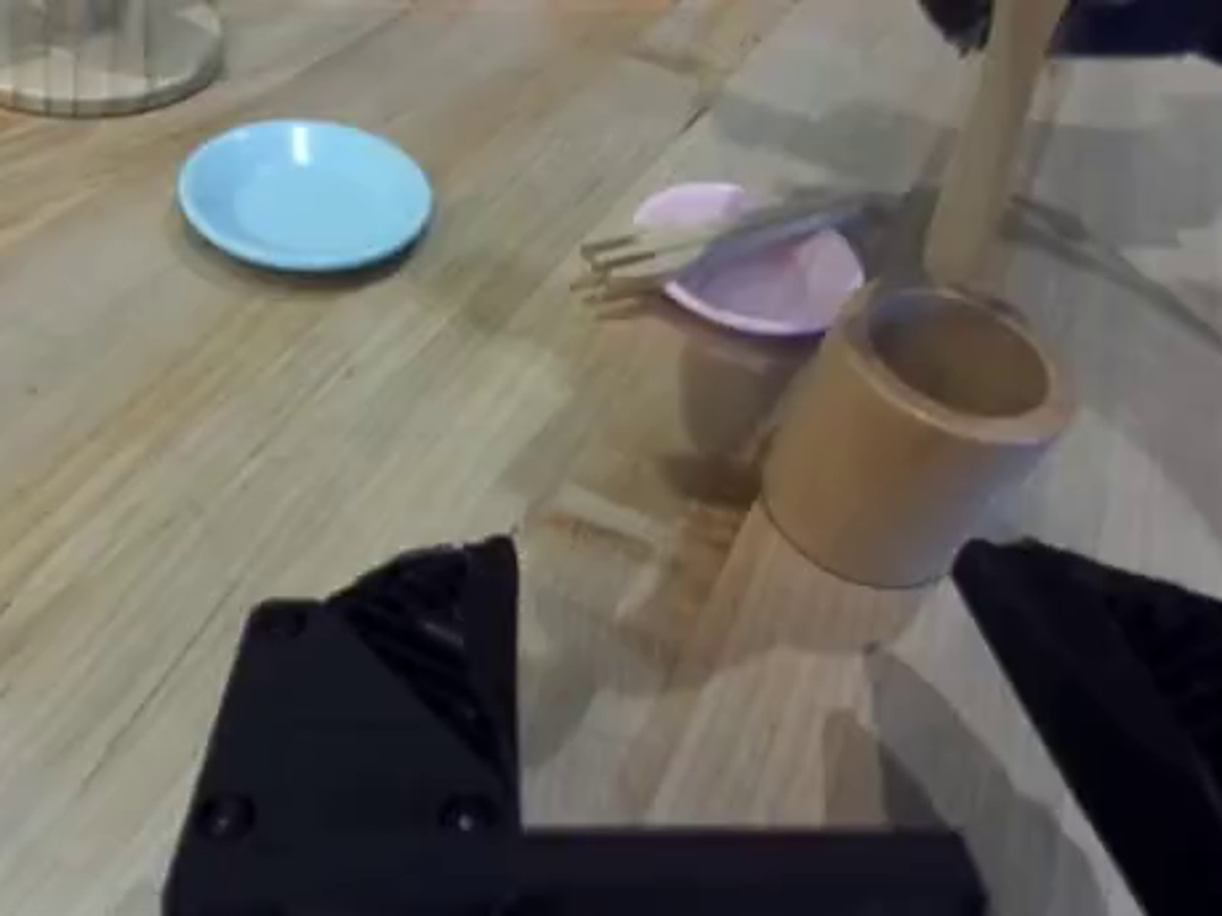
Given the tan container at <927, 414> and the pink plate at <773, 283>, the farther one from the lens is the pink plate.
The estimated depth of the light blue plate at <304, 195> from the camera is 32.1 cm.
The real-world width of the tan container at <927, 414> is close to 5.2 cm.
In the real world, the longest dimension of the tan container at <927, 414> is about 8.0 cm.
